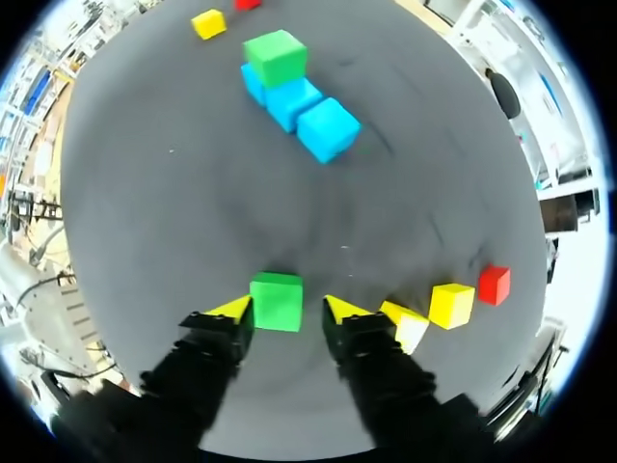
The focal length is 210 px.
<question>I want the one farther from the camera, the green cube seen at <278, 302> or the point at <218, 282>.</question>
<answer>The point at <218, 282></answer>
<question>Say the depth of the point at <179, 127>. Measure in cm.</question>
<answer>About 14.7 cm</answer>
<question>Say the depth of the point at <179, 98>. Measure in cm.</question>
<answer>About 14.8 cm</answer>
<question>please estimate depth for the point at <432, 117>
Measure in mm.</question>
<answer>About 149 mm</answer>
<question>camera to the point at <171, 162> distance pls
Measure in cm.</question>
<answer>About 14.5 cm</answer>
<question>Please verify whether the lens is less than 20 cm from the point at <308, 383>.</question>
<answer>Yes</answer>
